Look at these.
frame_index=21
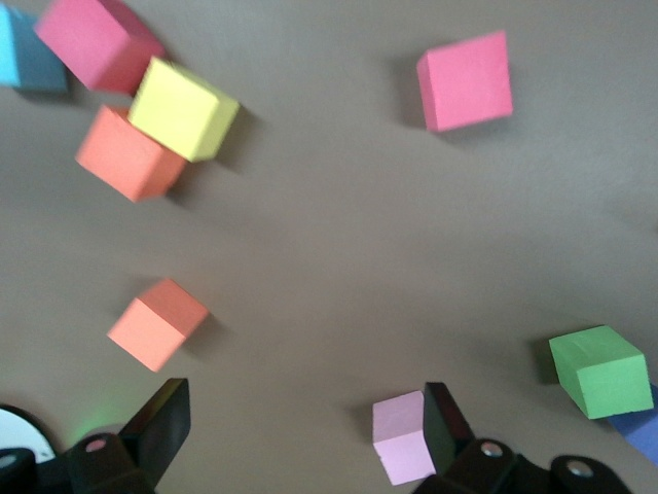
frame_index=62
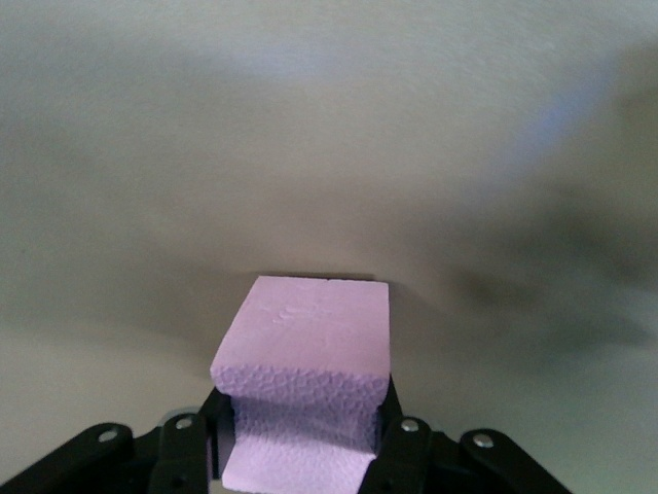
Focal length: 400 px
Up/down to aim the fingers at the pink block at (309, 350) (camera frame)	Up
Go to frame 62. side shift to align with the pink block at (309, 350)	Right by 0.3 centimeters
